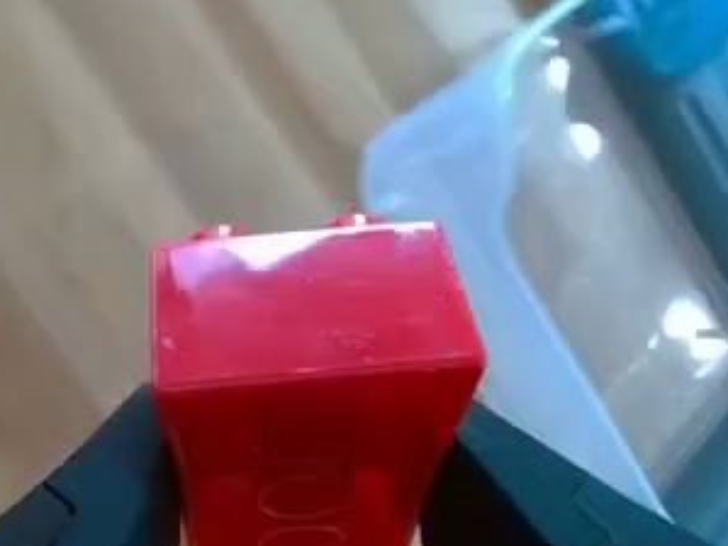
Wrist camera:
[request] If you measured straight from the surface at (x=281, y=337) to the surface at (x=137, y=162) with a ruler, what would you get? Measure in cm. Roughly is fine.
[reply] 18 centimetres.
[request] How far away does the surface at (x=137, y=162) sit from the point where this was shot? Measure in cm. Roughly is fine.
[reply] 24 centimetres.
[request] Which is farther away in this picture, the surface at (x=532, y=271) or the surface at (x=532, y=510)?
[reply] The surface at (x=532, y=271).
[request] Please tell me the depth of the surface at (x=344, y=349) as seen from the camera. Measure in cm. Roughly is fine.
[reply] 8 centimetres.
[request] Depth estimate for the surface at (x=281, y=337), please. Measure in cm. Roughly is fine.
[reply] 8 centimetres.
[request] For the log: distance between the surface at (x=193, y=305) and the surface at (x=364, y=503)? Measure in cm. Roughly is fine.
[reply] 3 centimetres.
[request] Let me know the depth of the surface at (x=193, y=305). Measure in cm. Roughly is fine.
[reply] 8 centimetres.
